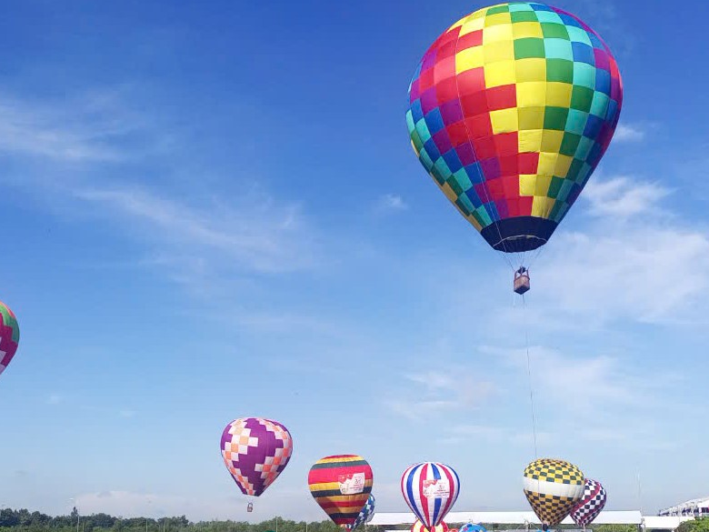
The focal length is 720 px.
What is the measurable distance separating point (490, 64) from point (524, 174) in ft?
14.6

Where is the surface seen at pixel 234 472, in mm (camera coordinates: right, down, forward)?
(-10490, 18098, 62549)

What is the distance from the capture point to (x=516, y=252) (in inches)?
1184

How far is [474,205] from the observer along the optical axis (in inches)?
1186

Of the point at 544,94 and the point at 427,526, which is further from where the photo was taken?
the point at 427,526

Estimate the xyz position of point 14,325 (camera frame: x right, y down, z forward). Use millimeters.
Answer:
(-22539, 3921, 46642)

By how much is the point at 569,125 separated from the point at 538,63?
105 inches

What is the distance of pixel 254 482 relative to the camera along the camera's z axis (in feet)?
203

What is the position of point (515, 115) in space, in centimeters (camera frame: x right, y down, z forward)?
(611, -573, 2771)

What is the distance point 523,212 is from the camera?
28.8m

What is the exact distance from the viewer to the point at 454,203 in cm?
3136

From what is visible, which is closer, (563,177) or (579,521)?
(563,177)

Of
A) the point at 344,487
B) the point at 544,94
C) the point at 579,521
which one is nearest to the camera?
the point at 544,94

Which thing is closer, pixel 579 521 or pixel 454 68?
pixel 454 68

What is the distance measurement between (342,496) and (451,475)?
37.9 feet

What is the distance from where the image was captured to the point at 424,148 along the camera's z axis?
1218 inches

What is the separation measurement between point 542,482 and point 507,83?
30.1 m

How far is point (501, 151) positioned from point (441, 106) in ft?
10.4

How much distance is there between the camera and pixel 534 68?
90.9 feet

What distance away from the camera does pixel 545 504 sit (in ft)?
156

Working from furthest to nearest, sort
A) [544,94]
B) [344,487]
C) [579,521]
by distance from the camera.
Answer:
[579,521] → [344,487] → [544,94]

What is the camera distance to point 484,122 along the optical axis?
28.2 meters

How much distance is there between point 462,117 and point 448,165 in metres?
2.19
